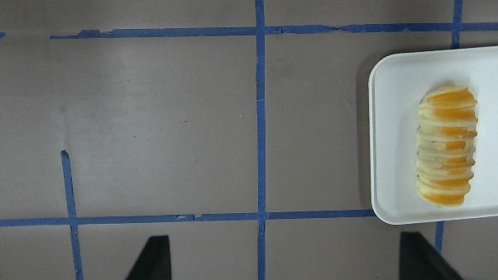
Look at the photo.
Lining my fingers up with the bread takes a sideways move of 21 centimetres to the right.
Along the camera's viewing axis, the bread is 45 centimetres out.
